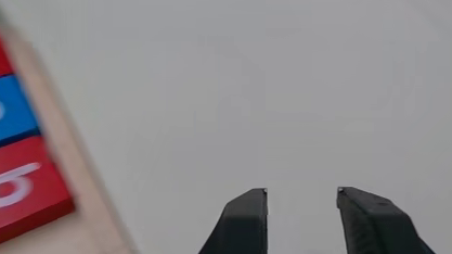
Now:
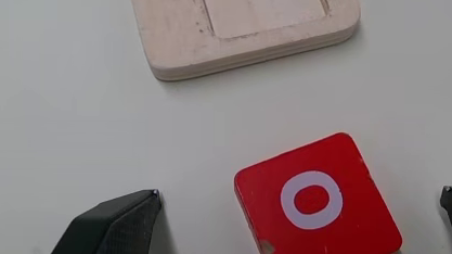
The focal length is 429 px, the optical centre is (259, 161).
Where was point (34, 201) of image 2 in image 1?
out of view
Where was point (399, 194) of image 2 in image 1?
out of view
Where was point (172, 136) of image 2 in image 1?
out of view
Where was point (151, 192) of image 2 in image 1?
on the gripper
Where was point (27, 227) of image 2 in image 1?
out of view
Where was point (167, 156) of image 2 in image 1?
out of view
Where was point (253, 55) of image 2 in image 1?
out of view
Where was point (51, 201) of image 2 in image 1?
out of view
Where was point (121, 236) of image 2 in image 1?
on the gripper
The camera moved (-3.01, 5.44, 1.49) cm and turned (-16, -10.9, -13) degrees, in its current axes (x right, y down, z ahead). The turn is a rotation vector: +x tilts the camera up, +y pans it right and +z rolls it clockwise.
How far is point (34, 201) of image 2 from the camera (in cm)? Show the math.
Same point in image 1: out of view, so can't triangulate
Depth by eye: about 10.1 cm
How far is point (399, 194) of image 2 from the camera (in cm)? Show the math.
Same point in image 1: out of view, so can't triangulate
Depth by eye: about 10.5 cm
